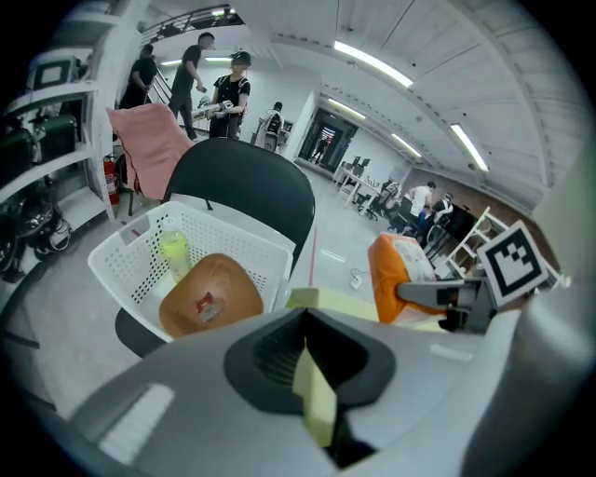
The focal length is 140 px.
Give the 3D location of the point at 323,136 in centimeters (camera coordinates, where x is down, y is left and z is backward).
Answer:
(-408.0, -84.0, -485.6)

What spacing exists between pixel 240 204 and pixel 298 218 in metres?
0.16

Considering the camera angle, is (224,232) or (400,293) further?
(224,232)

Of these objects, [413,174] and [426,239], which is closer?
[426,239]

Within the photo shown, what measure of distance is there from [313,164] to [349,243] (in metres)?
4.71

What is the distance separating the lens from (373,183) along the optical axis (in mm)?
2958

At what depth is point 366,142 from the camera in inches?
175.60

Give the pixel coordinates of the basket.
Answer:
(126, 257)

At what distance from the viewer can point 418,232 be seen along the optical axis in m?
2.58

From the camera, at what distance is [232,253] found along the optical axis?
0.35 meters

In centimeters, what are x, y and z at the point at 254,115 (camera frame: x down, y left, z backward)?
(-319.1, 124.3, -285.8)

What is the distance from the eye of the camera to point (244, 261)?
35.5cm

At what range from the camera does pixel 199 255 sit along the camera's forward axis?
362 millimetres

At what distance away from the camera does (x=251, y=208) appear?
35.5 centimetres

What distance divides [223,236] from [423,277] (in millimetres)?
412

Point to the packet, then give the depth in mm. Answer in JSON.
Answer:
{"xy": [396, 275], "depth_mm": 185}

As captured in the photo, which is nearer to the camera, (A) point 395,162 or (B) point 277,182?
(B) point 277,182

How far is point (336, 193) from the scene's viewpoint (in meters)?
3.99

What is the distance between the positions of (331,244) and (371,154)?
196.52 inches
